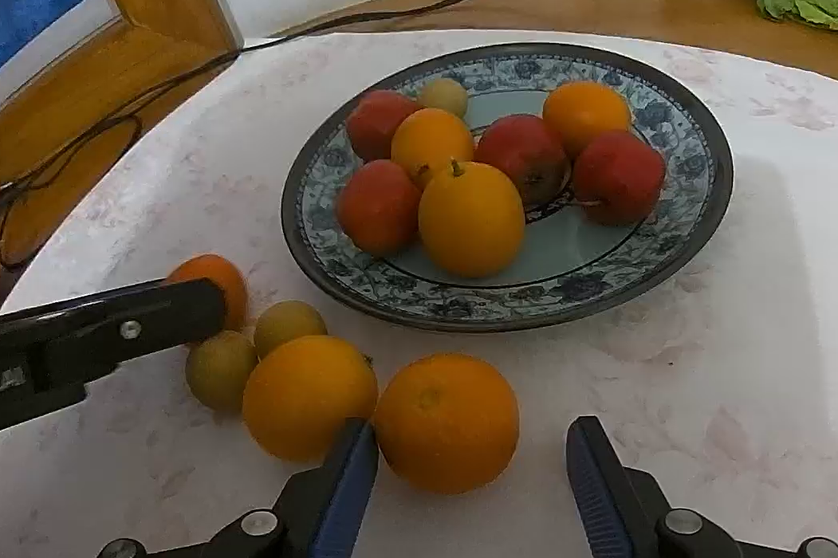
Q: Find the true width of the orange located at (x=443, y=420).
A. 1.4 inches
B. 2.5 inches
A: A
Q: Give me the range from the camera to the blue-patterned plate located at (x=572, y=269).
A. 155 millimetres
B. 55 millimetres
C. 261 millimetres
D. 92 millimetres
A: A
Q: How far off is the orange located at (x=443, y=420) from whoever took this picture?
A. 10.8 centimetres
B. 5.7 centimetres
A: A
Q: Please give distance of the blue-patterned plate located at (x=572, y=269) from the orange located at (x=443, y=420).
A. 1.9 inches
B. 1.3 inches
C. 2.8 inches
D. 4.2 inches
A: C
